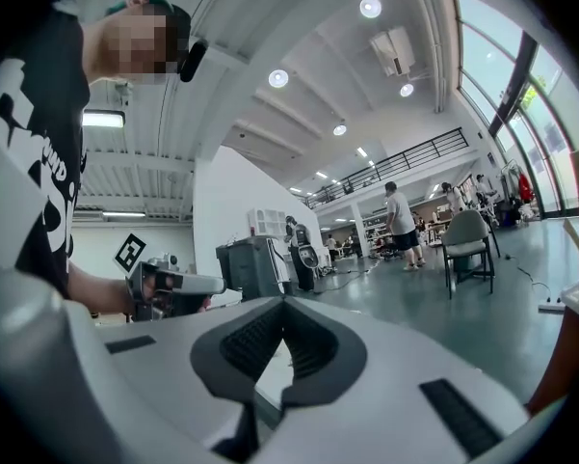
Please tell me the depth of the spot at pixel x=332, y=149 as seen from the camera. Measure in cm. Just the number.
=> 647.9
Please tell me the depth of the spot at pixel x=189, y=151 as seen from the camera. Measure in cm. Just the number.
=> 189.5
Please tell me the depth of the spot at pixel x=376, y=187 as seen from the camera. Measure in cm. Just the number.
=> 510.5
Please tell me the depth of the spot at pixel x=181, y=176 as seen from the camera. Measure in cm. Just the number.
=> 241.7
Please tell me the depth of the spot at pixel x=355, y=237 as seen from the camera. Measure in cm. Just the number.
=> 650.5
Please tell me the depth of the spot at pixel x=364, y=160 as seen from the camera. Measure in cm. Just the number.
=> 726.4
